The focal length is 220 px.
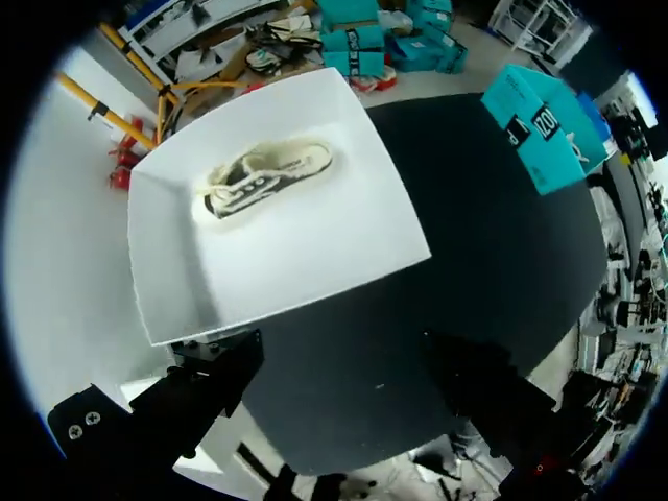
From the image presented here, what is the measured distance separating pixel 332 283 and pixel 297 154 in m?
0.216

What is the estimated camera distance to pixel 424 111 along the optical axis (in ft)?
1.217

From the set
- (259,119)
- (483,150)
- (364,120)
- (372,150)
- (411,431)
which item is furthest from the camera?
(483,150)

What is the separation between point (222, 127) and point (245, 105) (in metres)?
0.054

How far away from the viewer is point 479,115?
370mm

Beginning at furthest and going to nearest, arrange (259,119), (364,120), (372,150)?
1. (259,119)
2. (372,150)
3. (364,120)

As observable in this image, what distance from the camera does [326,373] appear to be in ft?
1.094

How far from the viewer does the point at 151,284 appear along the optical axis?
0.799ft

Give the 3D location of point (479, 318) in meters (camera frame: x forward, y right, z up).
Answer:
(0.337, 0.256, -0.115)

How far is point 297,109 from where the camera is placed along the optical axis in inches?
11.74

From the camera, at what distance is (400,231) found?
287 mm

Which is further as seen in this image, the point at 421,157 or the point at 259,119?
the point at 421,157

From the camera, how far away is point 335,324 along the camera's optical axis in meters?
0.340

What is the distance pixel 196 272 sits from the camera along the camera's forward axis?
0.345 metres

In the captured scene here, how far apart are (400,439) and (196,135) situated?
0.662m

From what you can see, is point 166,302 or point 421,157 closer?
point 166,302

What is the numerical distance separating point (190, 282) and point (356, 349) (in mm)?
319

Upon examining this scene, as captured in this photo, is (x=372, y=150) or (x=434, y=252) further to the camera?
(x=434, y=252)

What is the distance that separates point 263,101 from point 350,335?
0.389 metres

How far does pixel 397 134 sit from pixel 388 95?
3.883 feet

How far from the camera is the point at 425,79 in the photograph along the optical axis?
1189 mm

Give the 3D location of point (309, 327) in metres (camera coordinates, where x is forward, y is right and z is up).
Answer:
(0.339, -0.049, -0.113)

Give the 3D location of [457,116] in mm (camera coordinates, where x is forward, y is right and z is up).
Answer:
(370, 263, 314)
